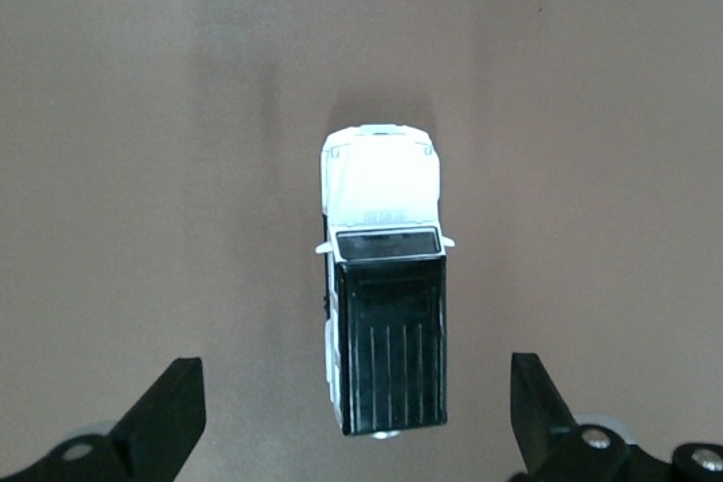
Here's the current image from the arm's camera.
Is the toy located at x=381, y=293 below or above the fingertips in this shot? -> In the shot, the toy located at x=381, y=293 is above the fingertips.
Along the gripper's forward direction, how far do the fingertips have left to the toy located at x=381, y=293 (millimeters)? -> Around 34 mm forward.
